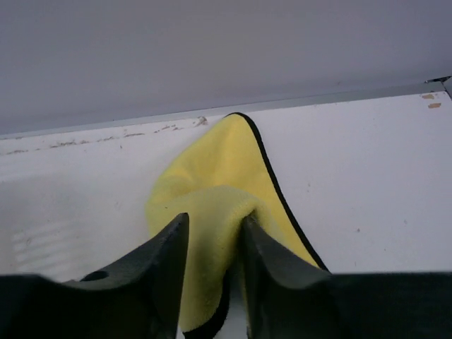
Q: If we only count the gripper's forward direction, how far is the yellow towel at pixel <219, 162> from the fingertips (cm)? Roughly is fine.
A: 14 centimetres.
